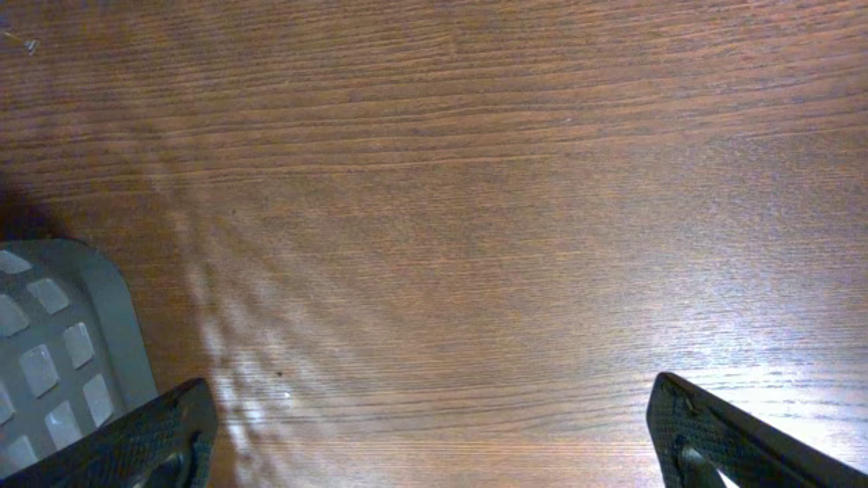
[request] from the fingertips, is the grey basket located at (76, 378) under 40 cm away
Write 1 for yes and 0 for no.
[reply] 1
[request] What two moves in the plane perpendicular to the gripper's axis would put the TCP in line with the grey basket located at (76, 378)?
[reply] 18.2 cm left, 8.6 cm down
